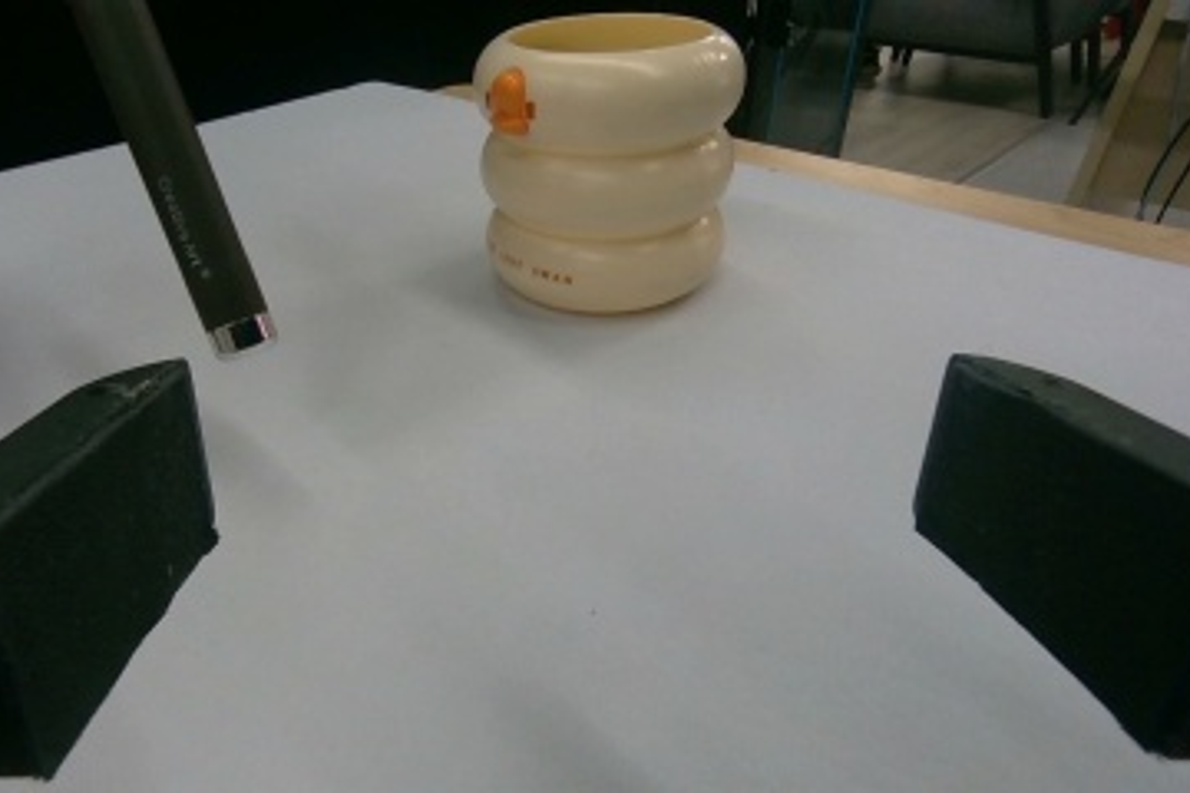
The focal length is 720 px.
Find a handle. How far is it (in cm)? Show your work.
Position in the image: (166, 176)
Edge pixels: (143, 181), (207, 154)
Span in pixels = sqrt((207 - 143)^2 + (181 - 154)^2) = 69 px
Physical span: about 1.8 cm
Distance = focal length * physical span / span in pixels = 720 * 1.8 / 69 = 18.8 cm
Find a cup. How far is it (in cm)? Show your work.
Position in the image: (609, 156)
Edge pixels: (480, 163), (732, 163)
Span in pixels = 732 - 480 = 252 px
Physical span: about 9.7 cm
Distance = focal length * physical span / span in pixels = 720 * 9.7 / 252 = 27.7 cm
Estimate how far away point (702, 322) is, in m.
0.29
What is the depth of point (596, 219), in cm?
26.6
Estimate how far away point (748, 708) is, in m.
0.16
